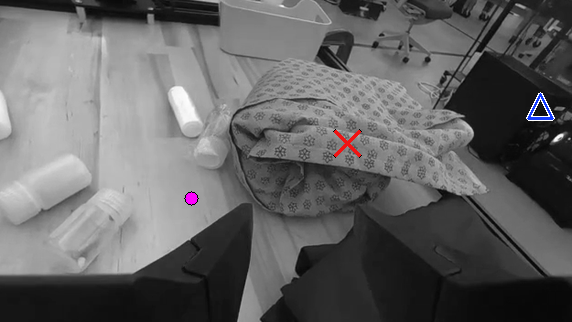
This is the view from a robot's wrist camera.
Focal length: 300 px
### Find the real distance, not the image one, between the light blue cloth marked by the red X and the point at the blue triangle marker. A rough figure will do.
Approximately 2150 millimeters.

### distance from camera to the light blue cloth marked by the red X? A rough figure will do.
240 millimeters.

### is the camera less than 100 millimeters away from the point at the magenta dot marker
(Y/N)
N

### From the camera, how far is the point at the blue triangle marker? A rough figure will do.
Depth: 1784 millimeters.

